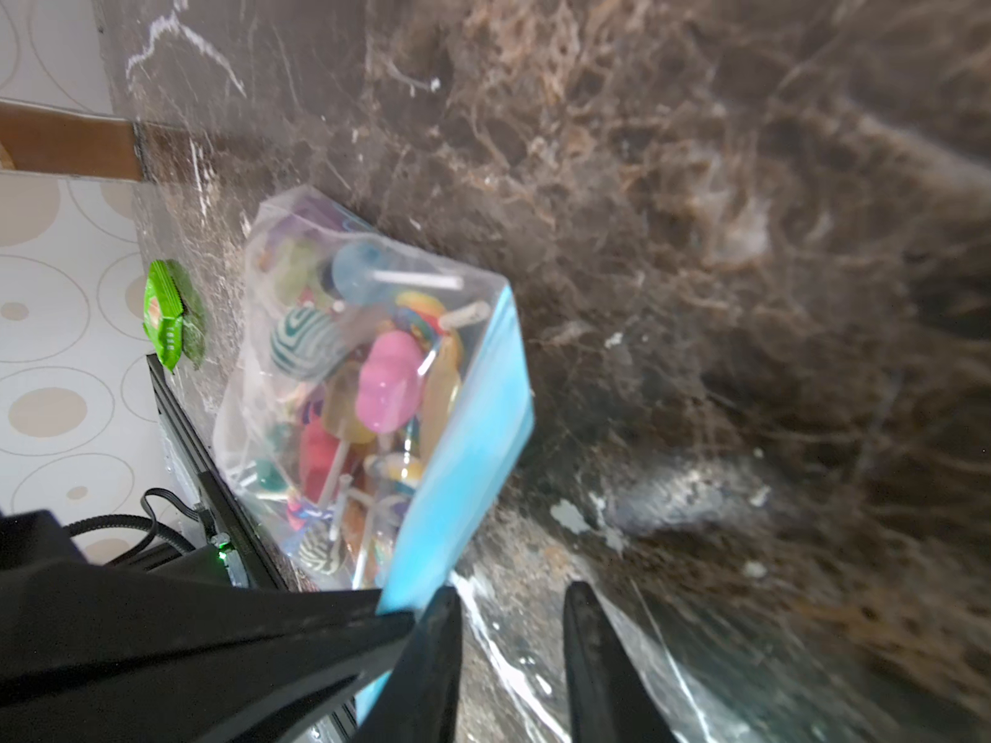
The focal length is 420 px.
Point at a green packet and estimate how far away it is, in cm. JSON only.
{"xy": [164, 305], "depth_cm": 32.7}
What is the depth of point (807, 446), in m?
0.066
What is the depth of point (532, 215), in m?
0.092
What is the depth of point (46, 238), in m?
0.406
